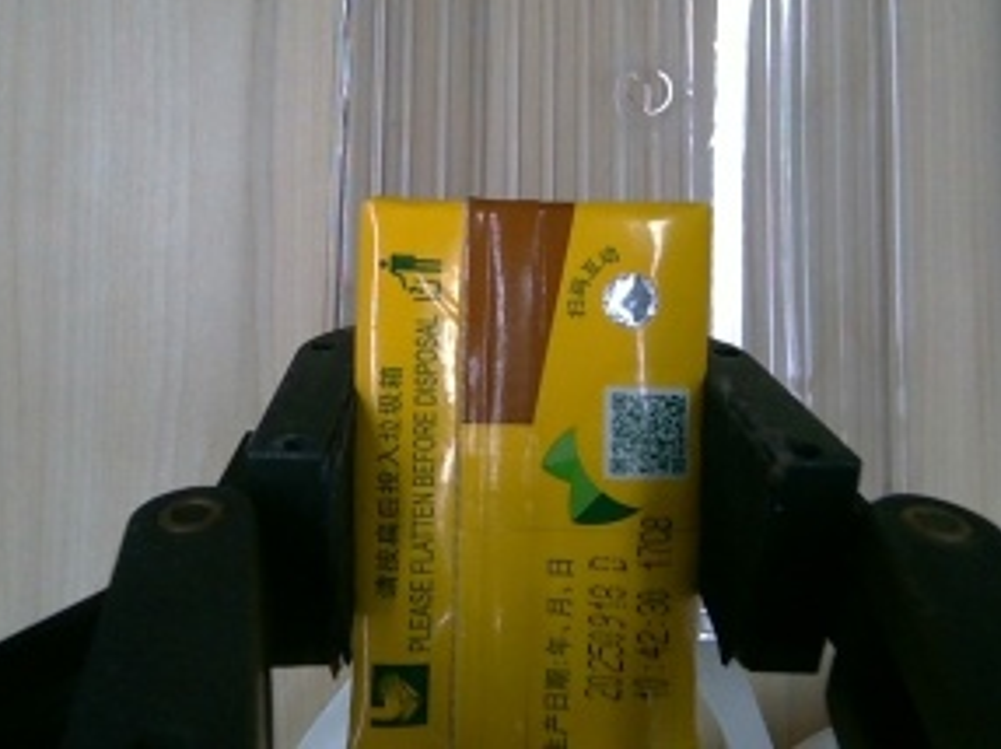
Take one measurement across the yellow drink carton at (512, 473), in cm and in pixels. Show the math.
Actual size ≈ 3.3 cm
Endpoints: (357, 472), (696, 475)
Size in pixels = sqrt((696 - 357)^2 + (475 - 472)^2) = 339 px
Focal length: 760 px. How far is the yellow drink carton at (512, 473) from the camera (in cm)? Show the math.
Distance = focal length * actual size / size in pixels = 760 * 3.3 / 339 = 7.4 cm
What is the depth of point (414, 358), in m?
0.07
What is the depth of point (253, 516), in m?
0.07
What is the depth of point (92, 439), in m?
0.21
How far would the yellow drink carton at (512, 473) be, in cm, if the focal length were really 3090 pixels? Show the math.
Distance = focal length * actual size / size in pixels = 3090 * 3.3 / 339 = 30.1 cm
